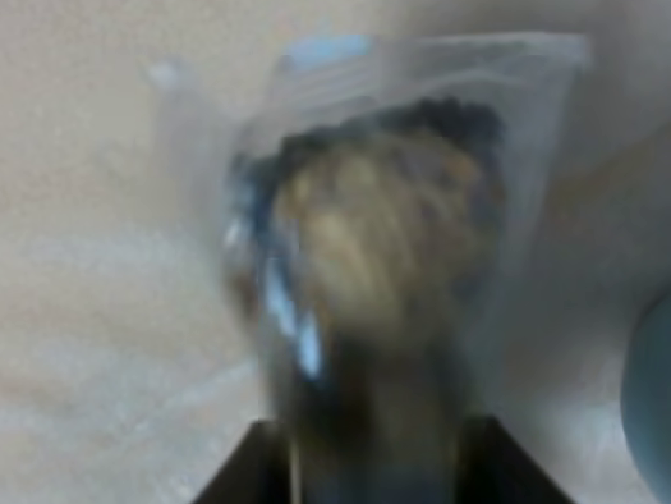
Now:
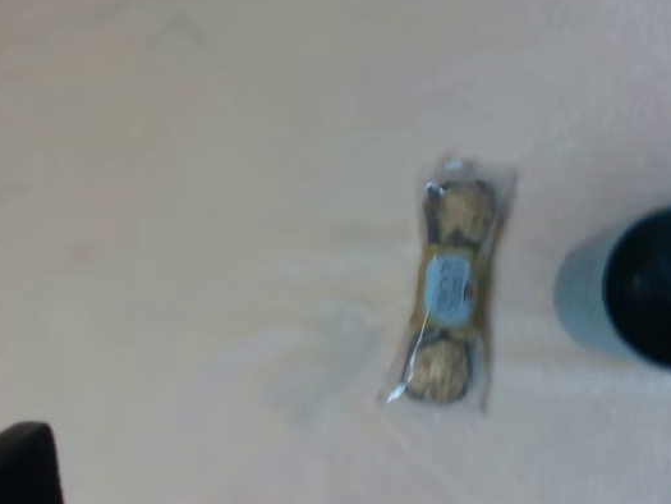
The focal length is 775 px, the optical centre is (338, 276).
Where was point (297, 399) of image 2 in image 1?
out of view
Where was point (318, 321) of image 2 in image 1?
[77, 411]
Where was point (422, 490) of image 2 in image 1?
out of view
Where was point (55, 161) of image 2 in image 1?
out of view
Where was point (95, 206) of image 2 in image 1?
out of view
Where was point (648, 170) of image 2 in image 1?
out of view
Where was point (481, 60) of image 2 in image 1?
out of view
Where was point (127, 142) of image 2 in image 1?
out of view
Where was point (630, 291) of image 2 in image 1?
out of view
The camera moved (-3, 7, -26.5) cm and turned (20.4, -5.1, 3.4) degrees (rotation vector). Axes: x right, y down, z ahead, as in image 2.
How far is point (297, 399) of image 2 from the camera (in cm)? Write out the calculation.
Same point in image 1: out of view, so can't triangulate
Estimated depth: about 42.5 cm
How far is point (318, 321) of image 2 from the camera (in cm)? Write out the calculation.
Same point in image 1: (77, 411)
Lens distortion: small
Without the rotation = (77, 411) rotated by (-20.4, 5.1, -3.4) degrees = (139, 736)
Parallax in y = 736 - 321 = 415 px
Pixels from centre = 736 - 276 = 460 px
Depth = (focal length * move down - pixels from centre * move ahead) / parallax = (775 * 7 - 460 * (-26.5)) / 415 = (5425 - (-12190)) / 415 = 17615 / 415 = 42.4 cm
